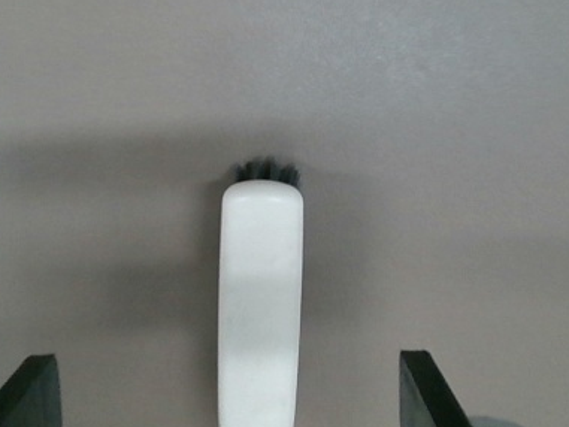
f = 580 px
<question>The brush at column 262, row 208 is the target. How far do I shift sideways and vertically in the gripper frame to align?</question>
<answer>0.009 metres right, 0.022 metres up.</answer>
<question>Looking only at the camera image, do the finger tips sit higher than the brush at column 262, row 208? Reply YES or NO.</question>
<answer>NO.</answer>
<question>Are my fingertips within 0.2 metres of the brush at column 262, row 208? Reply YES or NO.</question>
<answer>YES.</answer>
